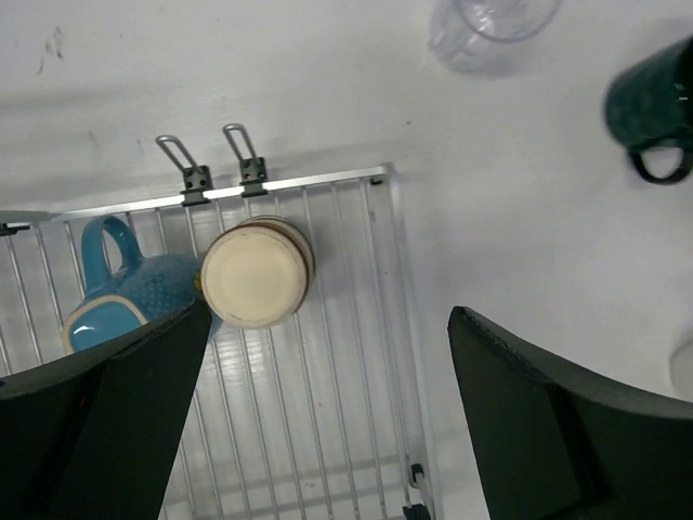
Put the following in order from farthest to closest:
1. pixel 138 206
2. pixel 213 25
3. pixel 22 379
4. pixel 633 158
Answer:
pixel 633 158 > pixel 213 25 > pixel 138 206 > pixel 22 379

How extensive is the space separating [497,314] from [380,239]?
13.8 cm

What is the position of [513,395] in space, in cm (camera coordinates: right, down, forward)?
(3.8, 3.0, 9.4)

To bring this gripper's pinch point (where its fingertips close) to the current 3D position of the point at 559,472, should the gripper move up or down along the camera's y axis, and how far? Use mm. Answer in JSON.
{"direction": "down", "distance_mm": 20}

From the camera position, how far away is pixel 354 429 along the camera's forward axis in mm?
417

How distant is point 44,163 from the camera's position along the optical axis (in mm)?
367

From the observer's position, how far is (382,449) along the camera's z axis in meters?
0.422

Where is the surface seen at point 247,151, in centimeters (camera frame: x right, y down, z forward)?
(-8.8, -10.0, 38.0)

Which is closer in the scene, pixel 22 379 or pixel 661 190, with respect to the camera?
pixel 22 379

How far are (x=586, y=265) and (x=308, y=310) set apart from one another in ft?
0.911

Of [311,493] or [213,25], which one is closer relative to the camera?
[213,25]

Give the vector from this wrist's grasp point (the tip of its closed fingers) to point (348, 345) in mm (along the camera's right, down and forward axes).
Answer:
(9, 61, 257)

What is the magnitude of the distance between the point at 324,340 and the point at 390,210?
138 mm

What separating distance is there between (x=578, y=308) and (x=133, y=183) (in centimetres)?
44.0

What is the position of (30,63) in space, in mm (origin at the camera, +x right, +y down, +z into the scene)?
(-268, -170, 357)

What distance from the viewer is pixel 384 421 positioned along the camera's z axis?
418mm

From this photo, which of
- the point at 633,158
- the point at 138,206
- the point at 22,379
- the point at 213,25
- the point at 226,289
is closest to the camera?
the point at 22,379

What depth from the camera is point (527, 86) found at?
0.393 meters

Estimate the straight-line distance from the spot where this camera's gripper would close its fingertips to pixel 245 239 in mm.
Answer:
126

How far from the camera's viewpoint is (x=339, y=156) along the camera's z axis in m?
0.386

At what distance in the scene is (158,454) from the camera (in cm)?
11.1

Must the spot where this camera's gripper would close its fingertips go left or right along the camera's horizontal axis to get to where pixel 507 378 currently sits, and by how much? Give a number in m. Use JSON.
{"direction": "right", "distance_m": 0.044}

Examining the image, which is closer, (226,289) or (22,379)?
(22,379)

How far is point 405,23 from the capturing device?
1.241 ft

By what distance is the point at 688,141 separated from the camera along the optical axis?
0.340 meters

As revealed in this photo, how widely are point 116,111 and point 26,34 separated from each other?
9.3 centimetres

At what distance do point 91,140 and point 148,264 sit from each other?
0.157 metres
